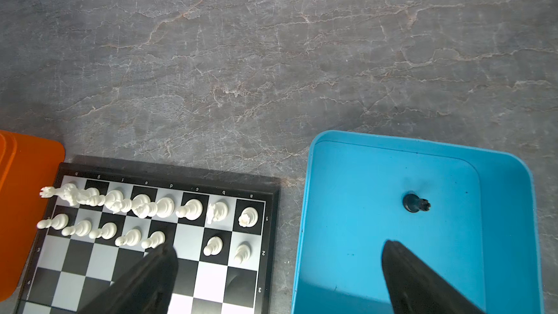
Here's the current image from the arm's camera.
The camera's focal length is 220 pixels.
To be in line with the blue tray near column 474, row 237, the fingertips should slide 7.9in right.
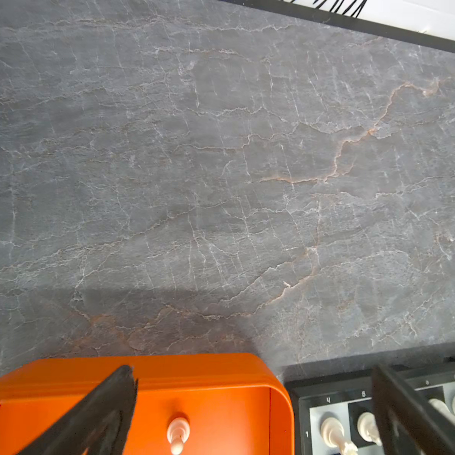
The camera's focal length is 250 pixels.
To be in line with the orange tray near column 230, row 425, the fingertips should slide 0.7in left.
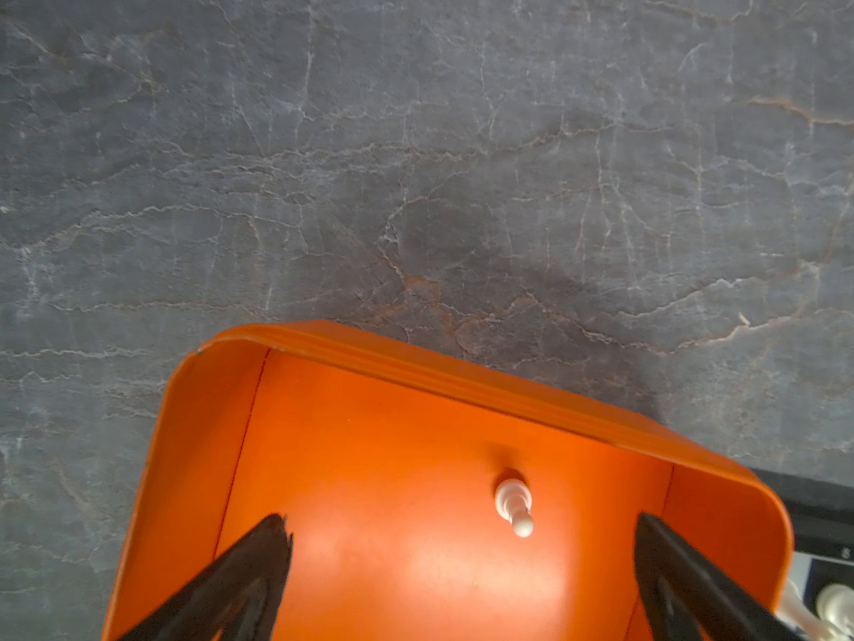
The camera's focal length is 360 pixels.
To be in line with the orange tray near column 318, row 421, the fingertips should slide 2.3in left.
